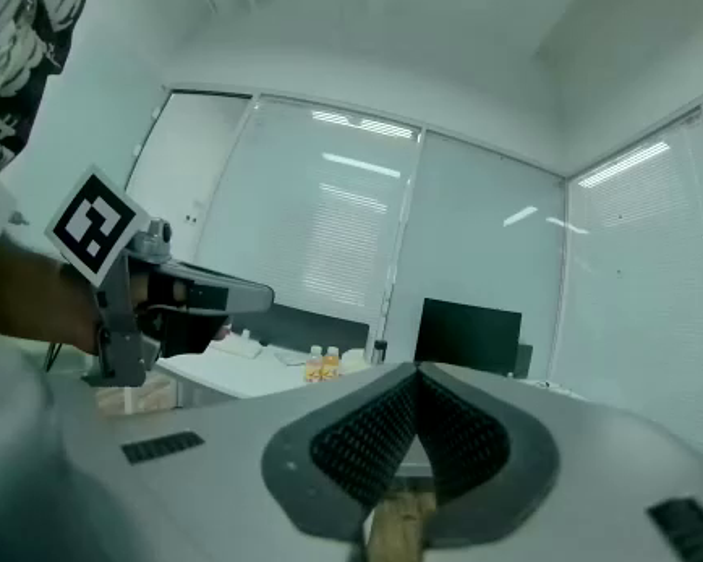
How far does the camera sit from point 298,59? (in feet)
About 5.0 ft

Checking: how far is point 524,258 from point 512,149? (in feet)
About 2.8 ft

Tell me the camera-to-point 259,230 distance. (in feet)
About 5.0 ft

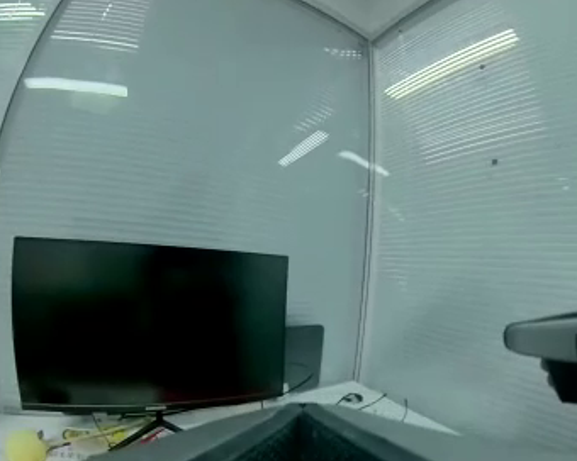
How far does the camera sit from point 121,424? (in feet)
About 1.5 ft

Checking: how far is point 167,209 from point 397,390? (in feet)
About 3.1 ft

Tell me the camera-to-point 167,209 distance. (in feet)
About 2.2 ft

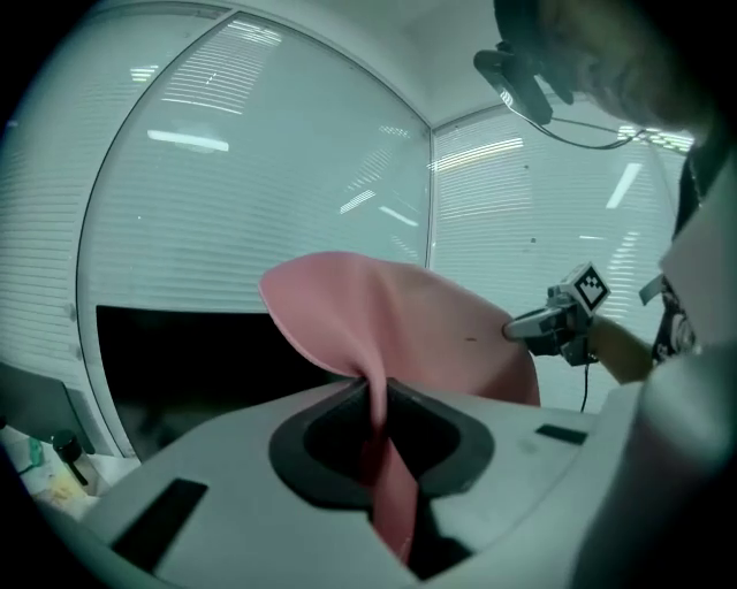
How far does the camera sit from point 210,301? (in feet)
About 1.1 ft

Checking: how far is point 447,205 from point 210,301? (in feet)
About 3.4 ft

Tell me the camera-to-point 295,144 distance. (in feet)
About 1.3 ft

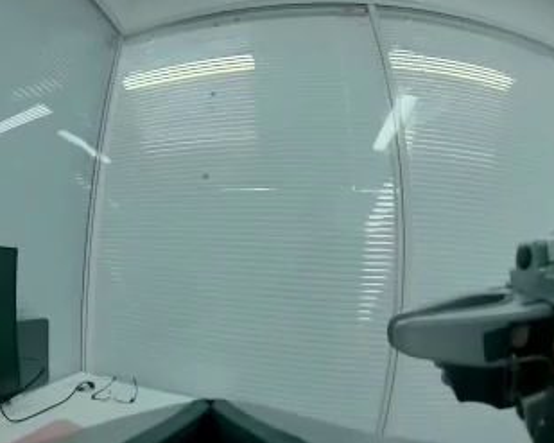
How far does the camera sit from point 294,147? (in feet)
About 3.2 ft

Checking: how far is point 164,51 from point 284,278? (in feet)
About 3.7 ft

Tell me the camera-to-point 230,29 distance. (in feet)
About 3.7 ft

